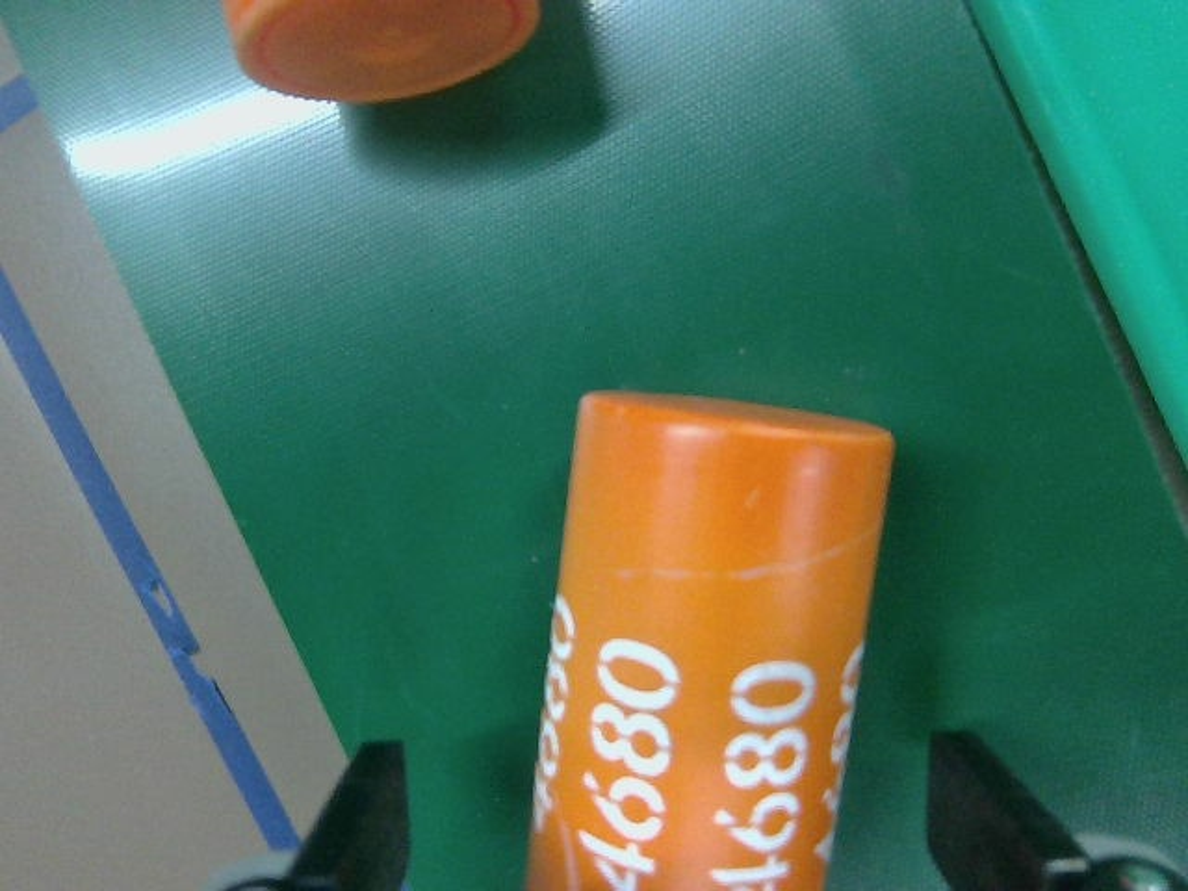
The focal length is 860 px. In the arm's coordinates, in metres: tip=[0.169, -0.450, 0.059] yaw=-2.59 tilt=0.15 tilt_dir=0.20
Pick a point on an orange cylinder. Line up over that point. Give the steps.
Orange cylinder: pixel (724, 520)
Where the gripper would land: (661, 756)
Gap right in the image ≈ 0.013 m
Gap up in the image ≈ 0.051 m
Image right, in the arm's axes = (cos(yaw), sin(yaw)) = (cos(-2.59), sin(-2.59)) = (-0.852, -0.524)
Image up, in the arm's axes = (-sin(yaw), cos(yaw)) = (0.524, -0.852)
Move = gap right × image right + gap up × image up = 0.013 × (-0.852, -0.524) + 0.051 × (0.524, -0.852) = (0.016, -0.050) m
Goal = tip + move = (0.169, -0.450) + (0.016, -0.050) = (0.185, -0.500) m
Length of the move = √(0.016² + (-0.050)²) = 0.052 m
Lined up to begin with (within 0.02 m)? 0.052 ≥ 0.02, so no
